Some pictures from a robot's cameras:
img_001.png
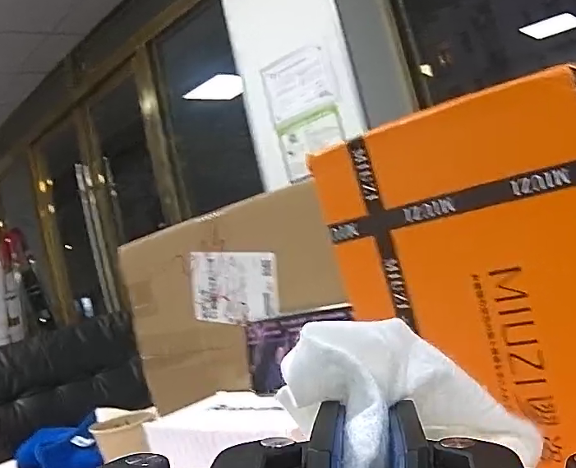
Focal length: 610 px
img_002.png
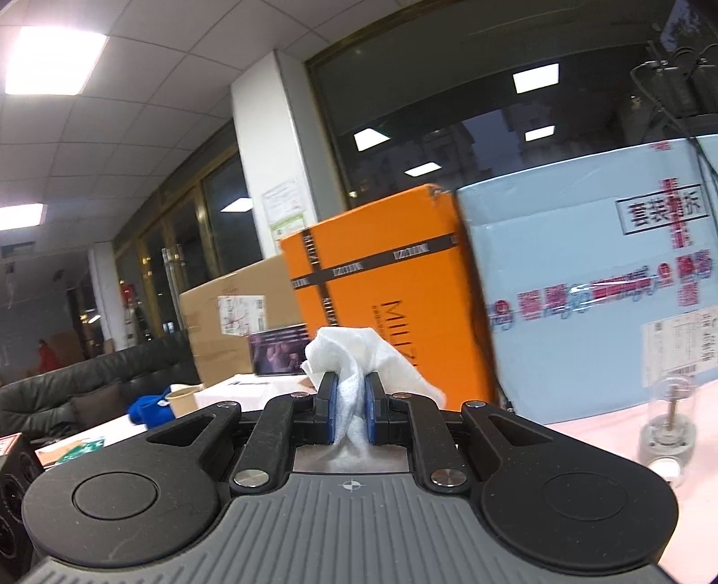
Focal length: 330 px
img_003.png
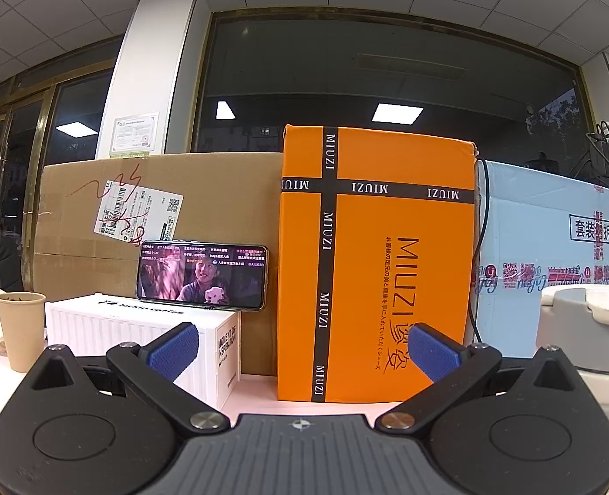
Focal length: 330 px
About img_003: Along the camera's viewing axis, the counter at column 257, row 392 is 33 cm out.
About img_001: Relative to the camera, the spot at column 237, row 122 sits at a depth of 308 cm.
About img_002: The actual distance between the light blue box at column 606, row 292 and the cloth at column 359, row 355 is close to 29 cm.
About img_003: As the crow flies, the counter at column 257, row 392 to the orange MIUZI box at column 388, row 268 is 19 cm.
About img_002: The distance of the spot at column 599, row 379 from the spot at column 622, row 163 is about 23 cm.
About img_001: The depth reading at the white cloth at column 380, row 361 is 13 cm.
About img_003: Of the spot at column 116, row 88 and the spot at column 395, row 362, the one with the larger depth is the spot at column 116, row 88.
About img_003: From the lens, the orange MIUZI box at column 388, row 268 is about 31 cm away.
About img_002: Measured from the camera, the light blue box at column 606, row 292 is 27 cm away.
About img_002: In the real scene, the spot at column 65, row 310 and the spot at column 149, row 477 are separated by 575 cm, point to point.
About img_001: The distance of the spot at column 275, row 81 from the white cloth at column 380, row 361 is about 211 cm.
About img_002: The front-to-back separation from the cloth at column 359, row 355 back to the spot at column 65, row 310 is 365 cm.
